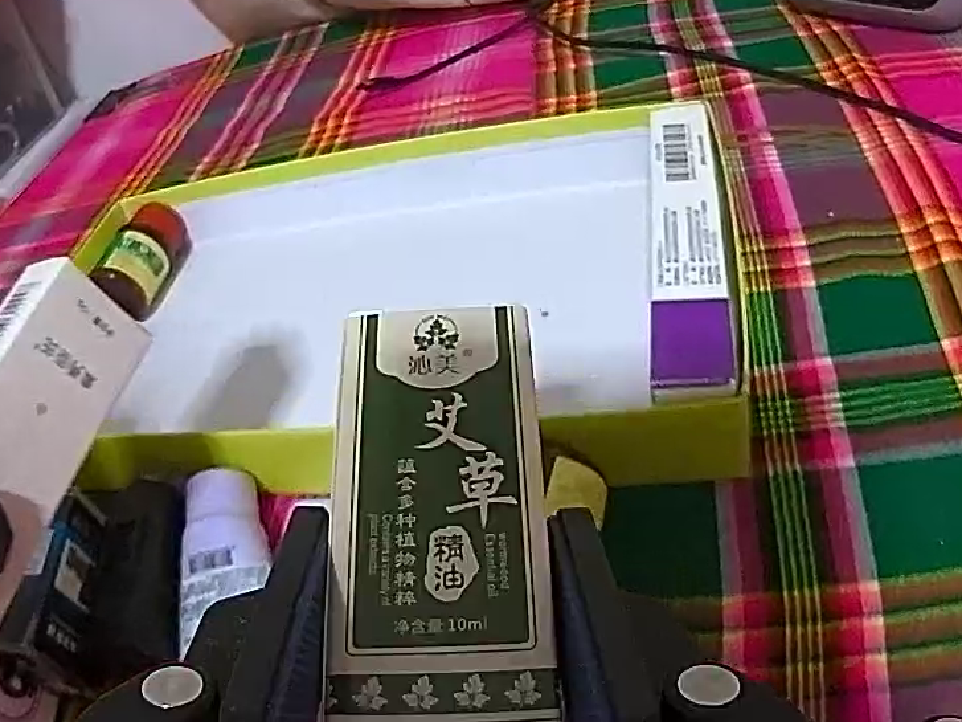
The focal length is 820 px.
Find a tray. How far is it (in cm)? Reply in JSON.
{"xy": [656, 443], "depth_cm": 20.1}
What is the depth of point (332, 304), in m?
0.31
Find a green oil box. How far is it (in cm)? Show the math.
Position in the image: (441, 509)
Edges: (331, 527), (544, 527)
Apparent size = 544 − 331 = 213 px
True size ≈ 2.9 cm
Distance = focal length × true size / apparent size = 820 × 2.9 / 213 = 11.2 cm
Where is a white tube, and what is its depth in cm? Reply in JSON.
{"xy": [222, 549], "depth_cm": 21.8}
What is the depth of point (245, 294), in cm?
33.8
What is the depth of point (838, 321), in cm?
23.8
